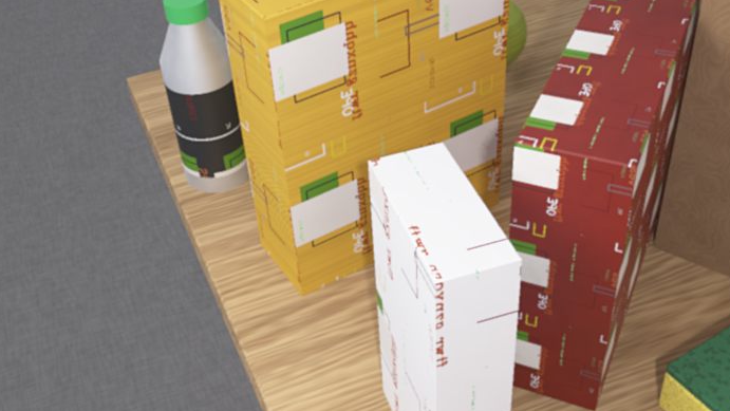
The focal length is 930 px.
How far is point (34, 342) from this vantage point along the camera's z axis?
1.714m

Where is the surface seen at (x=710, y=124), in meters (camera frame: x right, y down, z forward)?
(0.207, -0.049, 0.563)

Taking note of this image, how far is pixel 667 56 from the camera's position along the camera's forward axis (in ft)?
1.621

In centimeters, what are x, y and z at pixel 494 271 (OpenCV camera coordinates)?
(5.4, 2.7, 39.2)

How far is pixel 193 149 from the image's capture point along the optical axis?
69.0cm

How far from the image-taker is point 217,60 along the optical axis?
0.649m

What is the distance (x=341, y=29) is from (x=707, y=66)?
213 millimetres

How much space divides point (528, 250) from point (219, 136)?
285mm

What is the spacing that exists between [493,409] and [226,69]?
12.78 inches

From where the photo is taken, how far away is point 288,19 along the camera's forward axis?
0.497m

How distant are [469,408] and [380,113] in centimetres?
20.1

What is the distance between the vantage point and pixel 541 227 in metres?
0.473

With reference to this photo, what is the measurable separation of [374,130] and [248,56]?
0.307 ft

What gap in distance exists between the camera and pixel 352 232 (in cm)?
61.7

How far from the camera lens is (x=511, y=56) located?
2.609ft

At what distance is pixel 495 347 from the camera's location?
0.424m

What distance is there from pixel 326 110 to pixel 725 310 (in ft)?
0.931

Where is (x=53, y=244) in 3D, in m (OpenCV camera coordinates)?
(-0.647, 0.081, 1.919)
